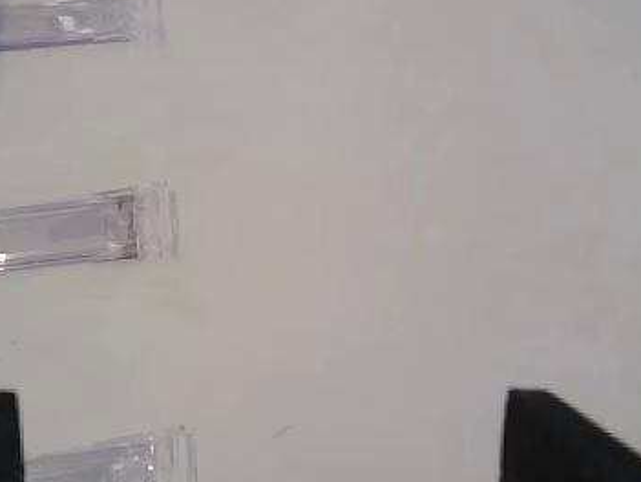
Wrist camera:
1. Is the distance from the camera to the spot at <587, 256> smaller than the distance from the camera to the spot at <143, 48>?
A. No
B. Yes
B.
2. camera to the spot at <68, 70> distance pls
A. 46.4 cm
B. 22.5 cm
A.
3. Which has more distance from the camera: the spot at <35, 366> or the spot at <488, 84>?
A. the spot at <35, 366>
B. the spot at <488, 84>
B.
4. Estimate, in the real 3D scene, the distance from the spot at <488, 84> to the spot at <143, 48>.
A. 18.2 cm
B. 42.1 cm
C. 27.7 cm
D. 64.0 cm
A.
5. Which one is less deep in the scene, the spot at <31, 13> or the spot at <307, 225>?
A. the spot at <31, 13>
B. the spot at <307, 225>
B.
